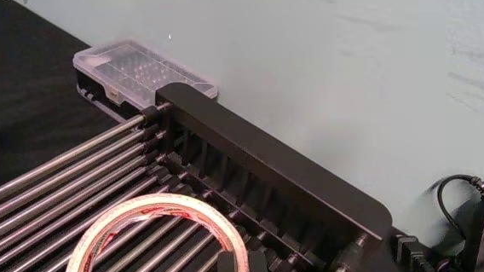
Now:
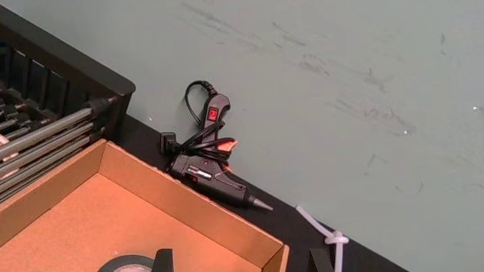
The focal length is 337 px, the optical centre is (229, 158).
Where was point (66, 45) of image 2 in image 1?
[291, 151]
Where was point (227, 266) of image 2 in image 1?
out of view
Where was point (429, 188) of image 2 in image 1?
out of view
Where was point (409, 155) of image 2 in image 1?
out of view
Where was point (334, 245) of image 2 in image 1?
out of view
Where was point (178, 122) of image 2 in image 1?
[416, 215]
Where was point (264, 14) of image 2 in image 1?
out of view
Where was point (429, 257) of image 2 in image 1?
out of view
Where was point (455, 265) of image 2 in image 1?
out of view
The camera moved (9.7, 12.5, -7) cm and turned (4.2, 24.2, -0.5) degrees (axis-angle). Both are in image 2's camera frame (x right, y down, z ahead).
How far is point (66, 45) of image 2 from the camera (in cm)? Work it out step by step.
In image 1: (291, 151)
Lens distortion: small
Corrected for the turn = (291, 151) rotated by (-4.2, -24.2, 0.5) degrees = (146, 176)
Shift in y = 176 − 45 = 131 px
Pixels from centre = 176 − 158 = 18 px
Depth = (focal length × move down − pixels from centre × move ahead) / shift = (337 × 12.5 − 18 × (-7)) / 131 = (4212.5 − (-126)) / 131 = 4338.5 / 131 = 33.1 cm
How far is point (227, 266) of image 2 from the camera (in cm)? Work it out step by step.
In image 1: out of view, so can't triangulate
Depth by eye ≈ 31.0 cm
